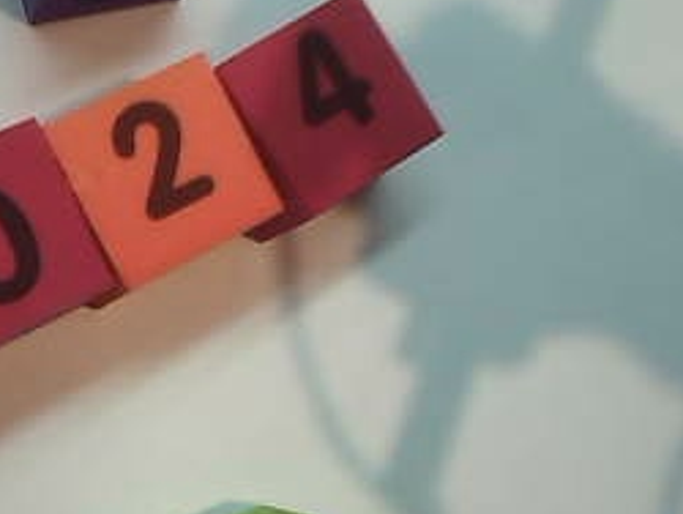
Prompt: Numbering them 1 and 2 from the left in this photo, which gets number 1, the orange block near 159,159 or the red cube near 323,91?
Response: the orange block

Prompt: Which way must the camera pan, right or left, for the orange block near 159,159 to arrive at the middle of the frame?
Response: left

